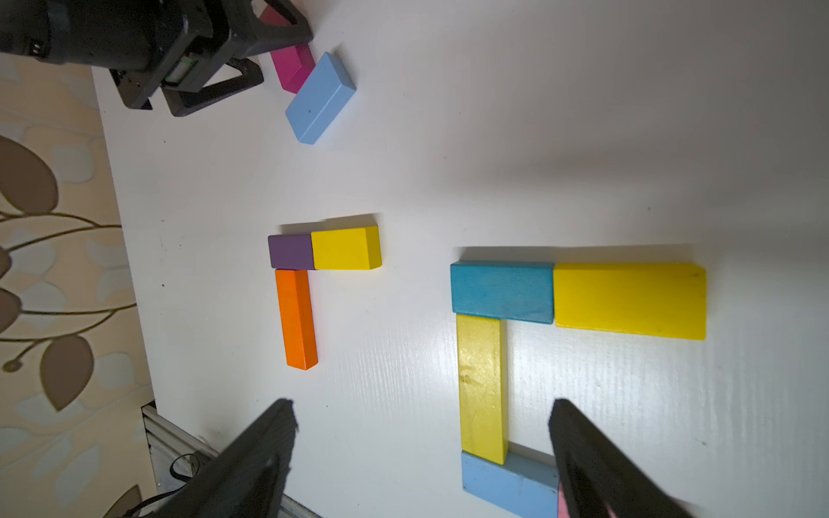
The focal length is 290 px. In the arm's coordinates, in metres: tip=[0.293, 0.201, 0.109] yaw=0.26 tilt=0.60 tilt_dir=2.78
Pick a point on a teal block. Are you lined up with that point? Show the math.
Teal block: pixel (496, 290)
Where the gripper would land if it went straight down: (492, 329)
Offset right in the image ≈ 0.002 m
Offset up in the image ≈ 0.022 m
Image right, in the arm's axes = (cos(yaw), sin(yaw)) = (cos(0.26), sin(0.26)) = (0.966, 0.257)
Image up, in the arm's axes = (-sin(yaw), cos(yaw)) = (-0.257, 0.966)
Move = offset right * image right + offset up * image up = 0.002 * (0.966, 0.257) + 0.022 * (-0.257, 0.966) = (-0.004, 0.022) m
Goal = tip + move = (0.293, 0.201) + (-0.004, 0.022) = (0.289, 0.223) m
Length of the move = sqrt((-0.004)^2 + 0.022^2) = 0.022 m
Lined up (within 0.02 m)? 0.022 >= 0.02, so no
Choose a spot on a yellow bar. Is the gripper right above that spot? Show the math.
Yellow bar: pixel (482, 355)
Where the gripper would land if it went straight down: (492, 329)
Offset right in the image ≈ -0.007 m
Offset up in the image ≈ -0.018 m
Image right, in the arm's axes = (cos(yaw), sin(yaw)) = (cos(0.26), sin(0.26)) = (0.966, 0.257)
Image up, in the arm's axes = (-sin(yaw), cos(yaw)) = (-0.257, 0.966)
Move = offset right * image right + offset up * image up = -0.007 * (0.966, 0.257) + (-0.018) * (-0.257, 0.966) = (-0.002, -0.019) m
Goal = tip + move = (0.293, 0.201) + (-0.002, -0.019) = (0.291, 0.182) m
Length of the move = sqrt((-0.002)^2 + (-0.019)^2) = 0.019 m
Lined up (within 0.02 m)? 0.019 < 0.02, so yes
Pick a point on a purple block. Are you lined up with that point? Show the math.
Purple block: pixel (292, 252)
Where the gripper would land if it went straight down: (492, 329)
Offset right in the image ≈ -0.177 m
Offset up in the image ≈ 0.032 m
Image right, in the arm's axes = (cos(yaw), sin(yaw)) = (cos(0.26), sin(0.26)) = (0.966, 0.257)
Image up, in the arm's axes = (-sin(yaw), cos(yaw)) = (-0.257, 0.966)
Move = offset right * image right + offset up * image up = -0.177 * (0.966, 0.257) + 0.032 * (-0.257, 0.966) = (-0.179, -0.015) m
Goal = tip + move = (0.293, 0.201) + (-0.179, -0.015) = (0.114, 0.186) m
Length of the move = sqrt((-0.179)^2 + (-0.015)^2) = 0.180 m
Lined up (within 0.02 m)? 0.180 >= 0.02, so no
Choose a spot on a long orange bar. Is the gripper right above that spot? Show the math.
Long orange bar: pixel (292, 279)
Where the gripper would land if it went straight down: (492, 329)
Offset right in the image ≈ -0.180 m
Offset up in the image ≈ 0.009 m
Image right, in the arm's axes = (cos(yaw), sin(yaw)) = (cos(0.26), sin(0.26)) = (0.966, 0.257)
Image up, in the arm's axes = (-sin(yaw), cos(yaw)) = (-0.257, 0.966)
Move = offset right * image right + offset up * image up = -0.180 * (0.966, 0.257) + 0.009 * (-0.257, 0.966) = (-0.176, -0.038) m
Goal = tip + move = (0.293, 0.201) + (-0.176, -0.038) = (0.117, 0.163) m
Length of the move = sqrt((-0.176)^2 + (-0.038)^2) = 0.180 m
Lined up (within 0.02 m)? 0.180 >= 0.02, so no
